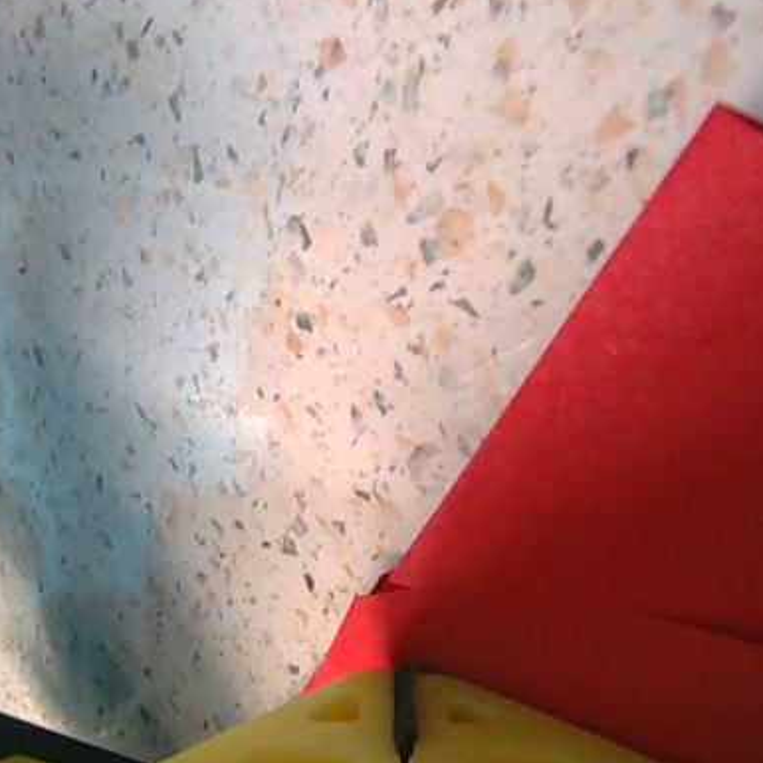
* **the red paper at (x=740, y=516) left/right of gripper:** right
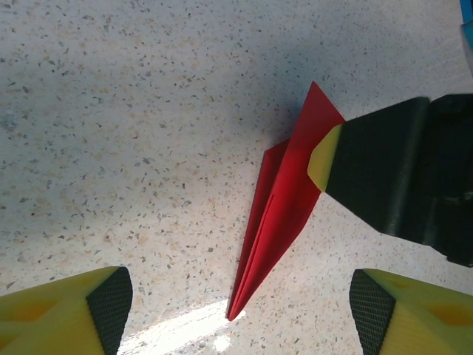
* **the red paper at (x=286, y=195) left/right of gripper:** right
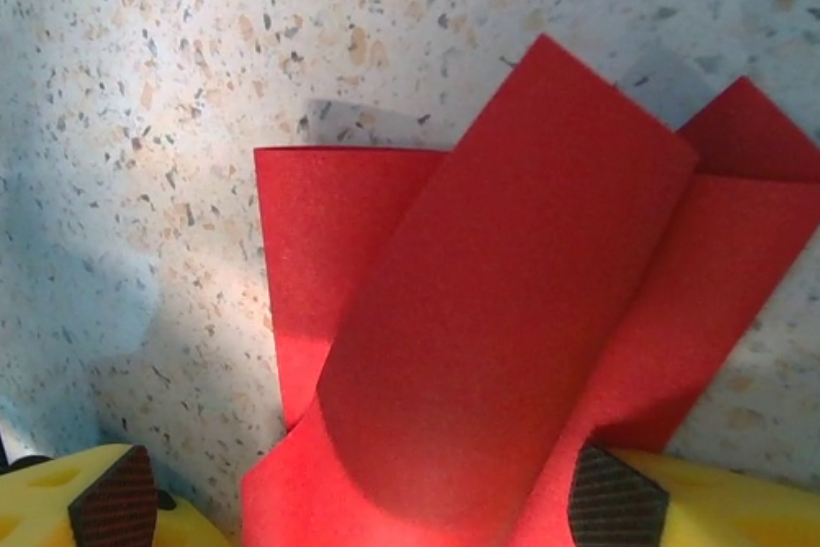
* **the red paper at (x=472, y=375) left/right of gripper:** right
